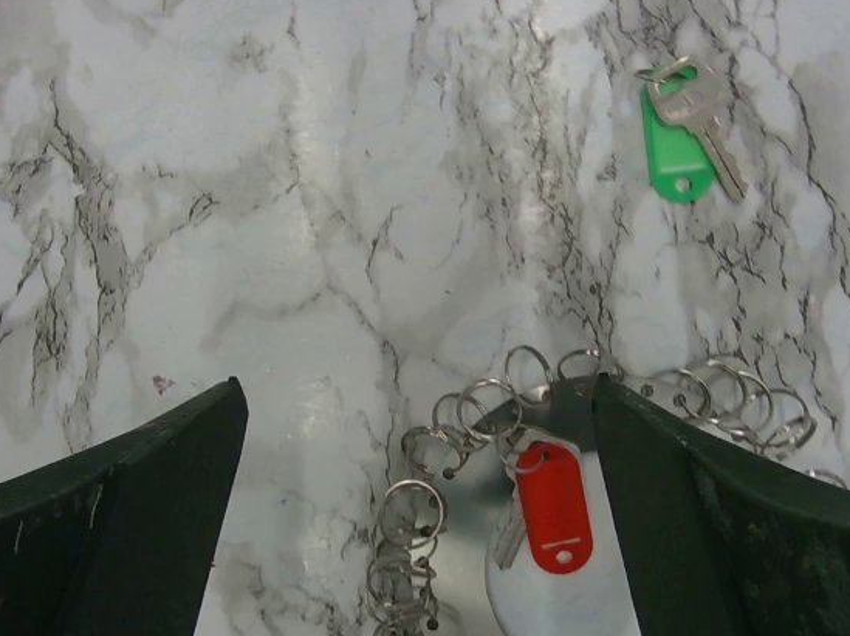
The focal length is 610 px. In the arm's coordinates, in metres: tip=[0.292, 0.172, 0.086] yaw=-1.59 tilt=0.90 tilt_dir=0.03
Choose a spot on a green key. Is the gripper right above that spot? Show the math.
Green key: pixel (674, 144)
Spot straight below the gripper: (437, 377)
Error right in the image ≈ 0.084 m
Error up in the image ≈ 0.083 m
Image right, in the arm's axes = (cos(yaw), sin(yaw)) = (cos(-1.59), sin(-1.59)) = (-0.019, -1.000)
Image up, in the arm's axes = (-sin(yaw), cos(yaw)) = (1.000, -0.019)
Move = error right × image right + error up × image up = 0.084 × (-0.019, -1.000) + 0.083 × (1.000, -0.019) = (0.081, -0.086) m
New position = tip + move = (0.292, 0.172) + (0.081, -0.086) = (0.373, 0.086) m
Length of the move = √(0.081² + (-0.086)²) = 0.118 m
Lined up (within 0.02 m)? 0.118 ≥ 0.02, so no
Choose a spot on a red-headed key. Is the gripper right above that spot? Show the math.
Red-headed key: pixel (550, 505)
Spot straight below the gripper: (437, 377)
Error right in the image ≈ 0.040 m
Error up in the image ≈ -0.043 m
Image right, in the arm's axes = (cos(yaw), sin(yaw)) = (cos(-1.59), sin(-1.59)) = (-0.019, -1.000)
Image up, in the arm's axes = (-sin(yaw), cos(yaw)) = (1.000, -0.019)
Move = error right × image right + error up × image up = 0.040 × (-0.019, -1.000) + (-0.043) × (1.000, -0.019) = (-0.044, -0.039) m
New position = tip + move = (0.292, 0.172) + (-0.044, -0.039) = (0.248, 0.133) m
Length of the move = √((-0.044)² + (-0.039)²) = 0.059 m
Lined up (within 0.02 m)? 0.059 ≥ 0.02, so no
